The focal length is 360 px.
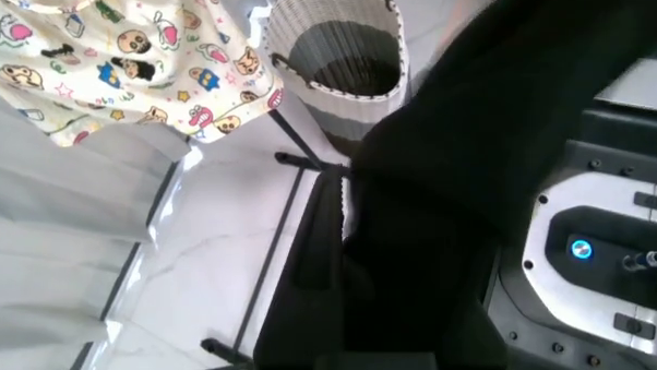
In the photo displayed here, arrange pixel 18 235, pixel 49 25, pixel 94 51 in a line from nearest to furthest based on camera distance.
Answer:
pixel 49 25 → pixel 94 51 → pixel 18 235

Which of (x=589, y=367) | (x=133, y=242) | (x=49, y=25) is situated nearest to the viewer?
(x=589, y=367)

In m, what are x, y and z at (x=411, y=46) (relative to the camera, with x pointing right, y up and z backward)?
(0.325, 0.538, -1.386)

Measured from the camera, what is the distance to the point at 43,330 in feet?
3.934

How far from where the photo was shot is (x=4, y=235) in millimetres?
1091

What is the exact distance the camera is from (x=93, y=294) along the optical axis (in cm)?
136.6

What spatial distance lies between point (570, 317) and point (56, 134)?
0.863m

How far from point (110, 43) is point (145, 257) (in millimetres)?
1128

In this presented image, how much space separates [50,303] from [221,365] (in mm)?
660

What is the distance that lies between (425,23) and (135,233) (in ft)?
4.655

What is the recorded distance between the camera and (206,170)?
4.954 feet

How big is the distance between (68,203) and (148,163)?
337 mm

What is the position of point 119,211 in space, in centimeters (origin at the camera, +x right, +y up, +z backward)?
(-82.5, -10.4, -139.2)

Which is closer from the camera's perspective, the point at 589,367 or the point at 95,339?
the point at 589,367

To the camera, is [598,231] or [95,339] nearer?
[598,231]

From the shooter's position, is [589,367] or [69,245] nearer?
[589,367]

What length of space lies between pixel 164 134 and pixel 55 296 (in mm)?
709

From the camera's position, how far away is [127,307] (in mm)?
1388

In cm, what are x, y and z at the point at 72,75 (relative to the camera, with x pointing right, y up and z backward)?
(-43.6, 18.6, -60.3)

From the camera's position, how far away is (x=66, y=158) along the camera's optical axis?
1.212m

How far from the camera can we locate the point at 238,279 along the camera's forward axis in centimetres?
127.9

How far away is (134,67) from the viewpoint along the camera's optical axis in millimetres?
607

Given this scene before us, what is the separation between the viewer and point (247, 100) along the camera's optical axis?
72.5cm
